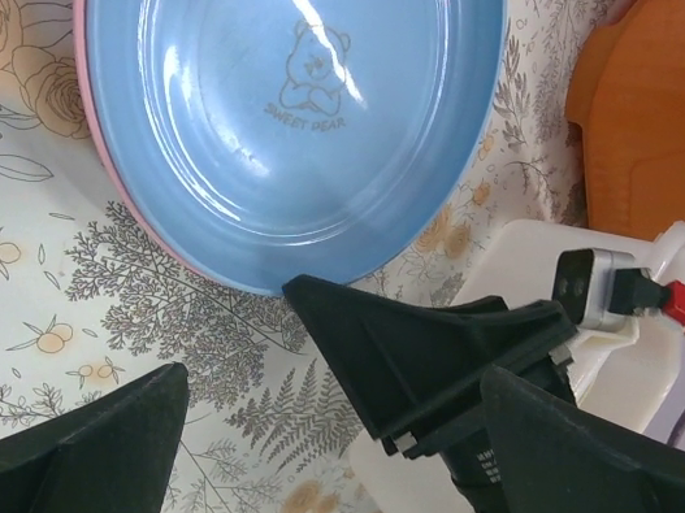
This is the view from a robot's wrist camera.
What's the along-axis gap between the gripper tips and the blue plate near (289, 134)?
a) 12.8 centimeters b) 7.2 centimeters c) 22.7 centimeters d) 40.5 centimeters

a

Is the gripper currently to the right of the blue plate, so that it must move left?
a) No b) Yes

b

